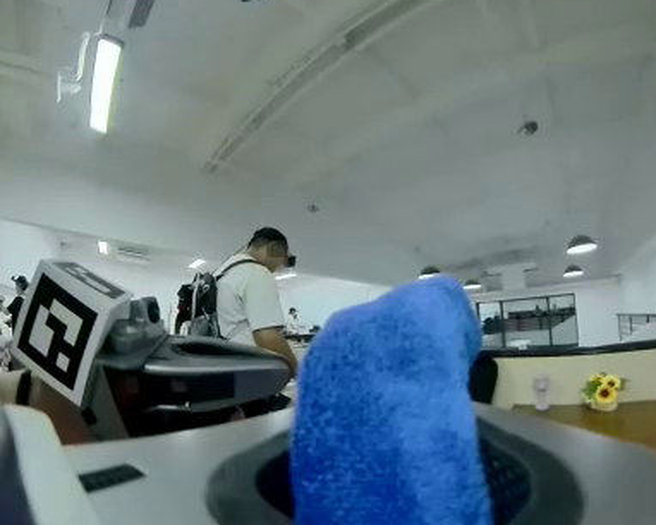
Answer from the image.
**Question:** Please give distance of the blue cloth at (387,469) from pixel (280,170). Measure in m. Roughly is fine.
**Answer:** 4.3 metres.

